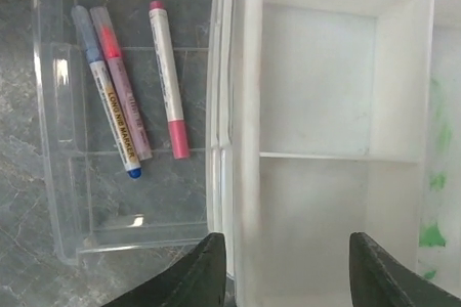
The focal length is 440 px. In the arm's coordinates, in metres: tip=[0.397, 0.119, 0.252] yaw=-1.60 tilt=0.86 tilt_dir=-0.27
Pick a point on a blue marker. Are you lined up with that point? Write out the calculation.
Blue marker: pixel (79, 12)
Going straight down, the gripper lands at: (266, 226)
Error right in the picture ≈ -0.104 m
Error up in the picture ≈ 0.141 m
Picture right, in the arm's axes = (cos(yaw), sin(yaw)) = (cos(-1.60), sin(-1.60)) = (-0.029, -1.000)
Picture up, in the arm's axes = (-sin(yaw), cos(yaw)) = (1.000, -0.029)
Move = error right · picture right + error up · picture up = -0.104 · (-0.029, -1.000) + 0.141 · (1.000, -0.029) = (0.144, 0.100) m
Target = tip + move = (0.397, 0.119) + (0.144, 0.100) = (0.541, 0.219) m
Distance to move = √(0.144² + 0.100²) = 0.175 m
Lined up (within 0.02 m)? 0.175 ≥ 0.02, so no
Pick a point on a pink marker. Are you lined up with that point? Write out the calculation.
Pink marker: pixel (158, 10)
Going straight down, the gripper lands at: (266, 226)
Error right in the picture ≈ -0.046 m
Error up in the picture ≈ 0.146 m
Picture right, in the arm's axes = (cos(yaw), sin(yaw)) = (cos(-1.60), sin(-1.60)) = (-0.029, -1.000)
Picture up, in the arm's axes = (-sin(yaw), cos(yaw)) = (1.000, -0.029)
Move = error right · picture right + error up · picture up = -0.046 · (-0.029, -1.000) + 0.146 · (1.000, -0.029) = (0.147, 0.042) m
Target = tip + move = (0.397, 0.119) + (0.147, 0.042) = (0.544, 0.161) m
Distance to move = √(0.147² + 0.042²) = 0.153 m
Lined up (within 0.02 m)? 0.153 ≥ 0.02, so no
